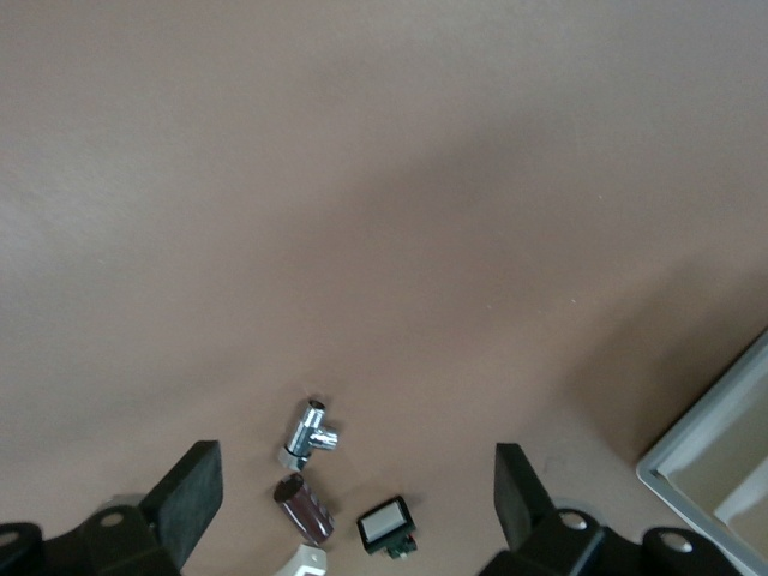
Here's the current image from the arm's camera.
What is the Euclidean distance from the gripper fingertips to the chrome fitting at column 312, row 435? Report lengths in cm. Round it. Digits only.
24
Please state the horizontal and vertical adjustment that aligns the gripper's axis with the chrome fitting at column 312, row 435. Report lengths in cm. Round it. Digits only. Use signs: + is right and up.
[-5, -8]
